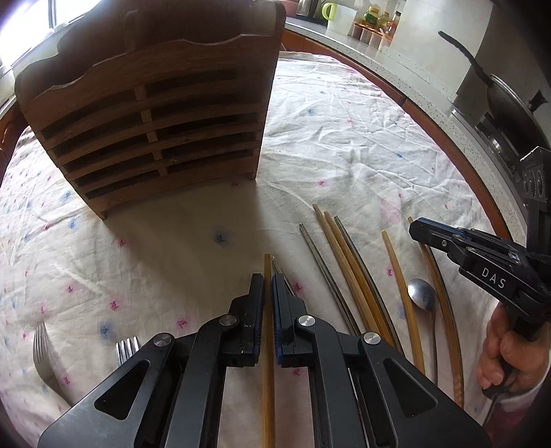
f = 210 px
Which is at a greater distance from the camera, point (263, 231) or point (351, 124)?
point (351, 124)
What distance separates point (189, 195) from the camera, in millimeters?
162
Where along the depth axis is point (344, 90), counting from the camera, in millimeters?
313
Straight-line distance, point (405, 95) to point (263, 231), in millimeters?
482
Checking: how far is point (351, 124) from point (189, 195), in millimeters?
228
